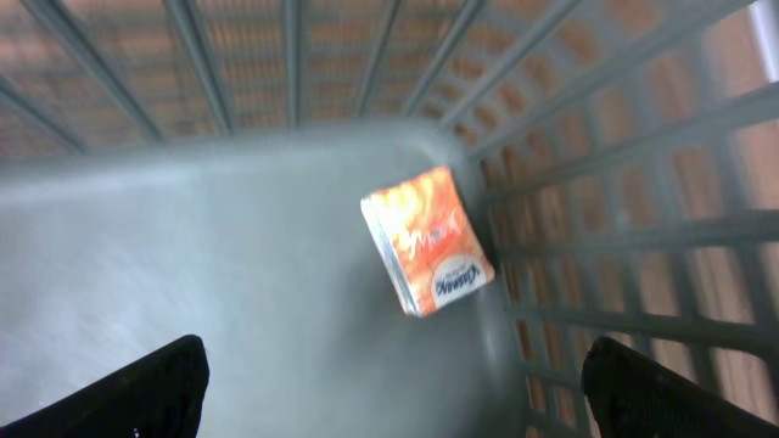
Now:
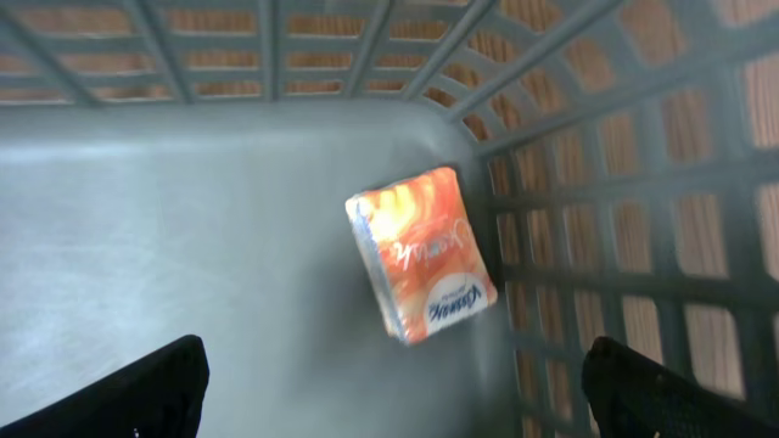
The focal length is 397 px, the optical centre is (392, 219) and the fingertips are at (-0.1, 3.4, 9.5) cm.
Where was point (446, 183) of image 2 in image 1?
[442, 180]
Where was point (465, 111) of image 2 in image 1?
[455, 118]
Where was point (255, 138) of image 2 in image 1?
[283, 159]
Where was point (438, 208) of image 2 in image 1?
[437, 202]
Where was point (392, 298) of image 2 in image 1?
[405, 279]
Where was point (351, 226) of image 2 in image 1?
[366, 223]
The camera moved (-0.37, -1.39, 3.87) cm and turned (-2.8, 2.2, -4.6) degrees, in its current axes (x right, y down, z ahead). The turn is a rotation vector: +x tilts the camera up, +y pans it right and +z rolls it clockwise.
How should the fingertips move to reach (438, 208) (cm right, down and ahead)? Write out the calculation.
Same point in image 1: (437, 202)
Lens distortion: small
Corrected for the turn = (437, 202) rotated by (2.8, -2.2, 4.6) degrees = (424, 186)
Disparity in y = 186 - 208 = -22 px
Pixels from centre = 186 - 219 = -33 px
Depth = (focal length * move down - pixels from centre * move ahead) / disparity = (397 * (-1.39) - (-33) * 3.87) / (-22) = (-551.83 - (-127.71)) / (-22) = -424.12 / (-22) = 19.3 cm
Right of the camera = (x - centre x) * depth / focal length = (438 - 392) * 19.3 / 397 = 2.2 cm
Down from the camera = (y - centre y) * depth / focal length = (208 - 219) * 19.3 / 397 = -0.5 cm
Offset = (right, down, depth) - fingertips = (2.2, -0.5, 19.3) - (-0.1, 3.4, 9.5) = (2.3, -3.9, 9.8) cm
Would closing now pinch that exact spot? no
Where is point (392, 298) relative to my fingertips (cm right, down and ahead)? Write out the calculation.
Same point in image 1: (405, 279)
Lens distortion: small
Corrected for the turn = (405, 279) rotated by (2.8, -2.2, 4.6) degrees = (386, 260)
Disparity in y = 260 - 298 = -38 px
Pixels from centre = 260 - 219 = 41 px
Depth = (focal length * move down - pixels from centre * move ahead) / disparity = (397 * (-1.39) - 41 * 3.87) / (-38) = (-551.83 - 158.67) / (-38) = -710.5 / (-38) = 18.7 cm
Right of the camera = (x - centre x) * depth / focal length = (392 - 392) * 18.7 / 397 = 0.0 cm
Down from the camera = (y - centre y) * depth / focal length = (298 - 219) * 18.7 / 397 = 3.7 cm
Offset = (right, down, depth) - fingertips = (0.0, 3.7, 18.7) - (-0.1, 3.4, 9.5) = (0.1, 0.3, 9.2) cm
Would closing now pinch that exact spot? no
